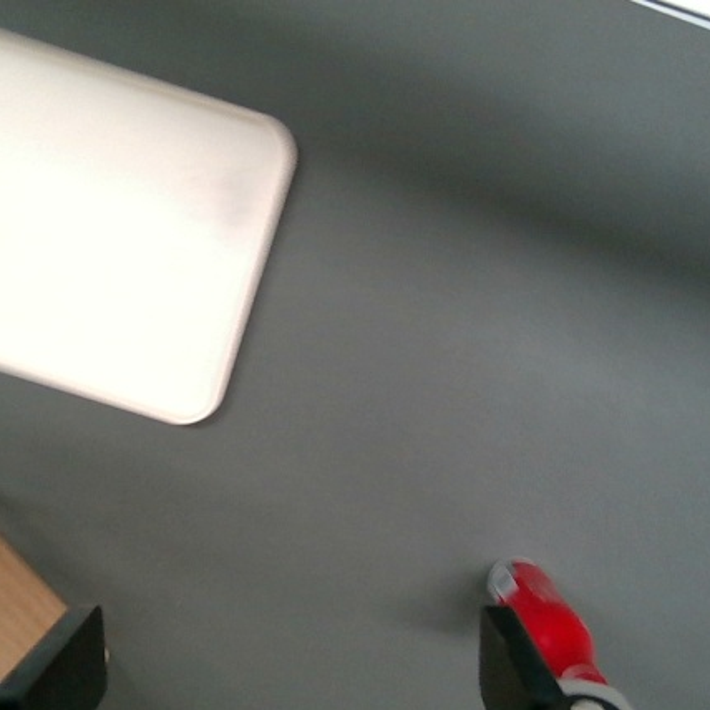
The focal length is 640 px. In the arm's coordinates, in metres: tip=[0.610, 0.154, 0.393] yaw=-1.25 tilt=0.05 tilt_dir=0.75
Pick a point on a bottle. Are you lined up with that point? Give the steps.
Bottle: at (546, 619)
Going straight down, the gripper lands at: (326, 420)
Gap right in the image ≈ 0.159 m
Gap up in the image ≈ -0.135 m
Image right, in the arm's axes = (cos(yaw), sin(yaw)) = (cos(-1.25), sin(-1.25)) = (0.315, -0.949)
Image up, in the arm's axes = (-sin(yaw), cos(yaw)) = (0.949, 0.315)
Move = gap right × image right + gap up × image up = 0.159 × (0.315, -0.949) + (-0.135) × (0.949, 0.315) = (-0.078, -0.193) m
New position = tip + move = (0.610, 0.154) + (-0.078, -0.193) = (0.532, -0.039) m
Distance to move = √((-0.078)² + (-0.193)²) = 0.208 m
Lined up (within 0.02 m)? 0.208 ≥ 0.02, so no
